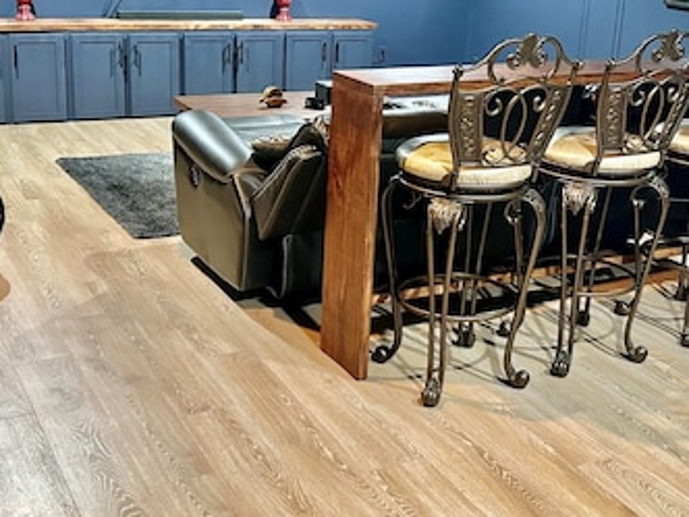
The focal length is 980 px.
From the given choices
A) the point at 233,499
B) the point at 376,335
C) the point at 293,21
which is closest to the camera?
the point at 233,499

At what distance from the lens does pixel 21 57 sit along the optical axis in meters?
6.49

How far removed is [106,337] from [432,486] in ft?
4.68

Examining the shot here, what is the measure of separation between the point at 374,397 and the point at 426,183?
0.72 meters

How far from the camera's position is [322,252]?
12.0ft

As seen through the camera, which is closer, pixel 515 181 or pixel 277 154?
pixel 515 181

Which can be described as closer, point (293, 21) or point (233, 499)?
point (233, 499)

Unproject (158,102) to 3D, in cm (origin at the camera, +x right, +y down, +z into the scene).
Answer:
(-130, -110, 700)

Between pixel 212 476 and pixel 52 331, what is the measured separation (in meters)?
1.16

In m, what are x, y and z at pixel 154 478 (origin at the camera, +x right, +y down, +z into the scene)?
(-0.50, 0.58, 2.70)

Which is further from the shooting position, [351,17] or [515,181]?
[351,17]

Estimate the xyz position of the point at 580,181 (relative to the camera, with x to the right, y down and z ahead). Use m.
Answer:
(0.76, -0.25, 3.12)

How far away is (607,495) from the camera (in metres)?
2.65

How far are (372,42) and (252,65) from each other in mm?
1267

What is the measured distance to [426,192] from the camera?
293cm

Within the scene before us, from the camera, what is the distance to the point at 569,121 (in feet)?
12.5

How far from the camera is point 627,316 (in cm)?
369

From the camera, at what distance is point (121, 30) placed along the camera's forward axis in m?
6.74

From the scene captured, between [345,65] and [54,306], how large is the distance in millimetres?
4381

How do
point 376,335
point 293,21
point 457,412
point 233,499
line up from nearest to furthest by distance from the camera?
point 233,499 → point 457,412 → point 376,335 → point 293,21

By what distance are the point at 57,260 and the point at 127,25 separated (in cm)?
297

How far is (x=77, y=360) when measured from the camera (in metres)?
3.37

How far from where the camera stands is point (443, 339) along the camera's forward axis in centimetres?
307
